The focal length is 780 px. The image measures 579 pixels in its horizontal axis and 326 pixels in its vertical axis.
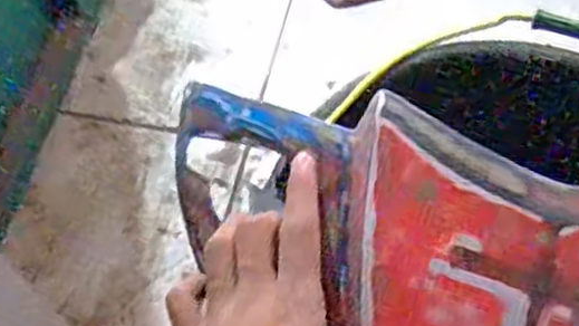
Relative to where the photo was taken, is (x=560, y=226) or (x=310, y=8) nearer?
(x=560, y=226)

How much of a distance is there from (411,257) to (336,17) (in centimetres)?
60.7

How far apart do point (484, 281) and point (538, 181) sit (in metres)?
0.05

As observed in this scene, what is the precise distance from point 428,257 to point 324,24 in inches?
23.81

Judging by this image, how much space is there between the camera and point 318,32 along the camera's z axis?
935 millimetres

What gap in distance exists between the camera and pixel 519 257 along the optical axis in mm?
359

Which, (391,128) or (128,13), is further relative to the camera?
(128,13)

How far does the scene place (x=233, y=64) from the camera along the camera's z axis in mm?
921

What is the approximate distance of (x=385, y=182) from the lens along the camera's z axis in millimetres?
381

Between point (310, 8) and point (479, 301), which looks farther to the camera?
point (310, 8)

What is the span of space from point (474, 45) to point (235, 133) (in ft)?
0.74

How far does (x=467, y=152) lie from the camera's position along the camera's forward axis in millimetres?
373

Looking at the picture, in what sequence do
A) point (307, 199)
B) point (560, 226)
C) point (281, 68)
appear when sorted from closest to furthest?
point (560, 226)
point (307, 199)
point (281, 68)

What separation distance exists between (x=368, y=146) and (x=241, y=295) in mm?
96

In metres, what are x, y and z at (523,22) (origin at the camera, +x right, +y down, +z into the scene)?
(0.175, -0.104, 0.586)

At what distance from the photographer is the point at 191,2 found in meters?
0.97

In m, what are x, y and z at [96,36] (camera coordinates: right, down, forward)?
(-0.221, -0.144, 0.944)

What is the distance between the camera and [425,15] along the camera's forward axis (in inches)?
36.72

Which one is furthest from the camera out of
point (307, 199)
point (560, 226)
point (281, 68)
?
point (281, 68)

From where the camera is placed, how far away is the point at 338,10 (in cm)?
94.6

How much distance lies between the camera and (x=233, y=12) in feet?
3.16

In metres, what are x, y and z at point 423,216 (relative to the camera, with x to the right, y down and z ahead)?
(0.065, 0.026, 0.374)

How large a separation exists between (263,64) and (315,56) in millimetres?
60
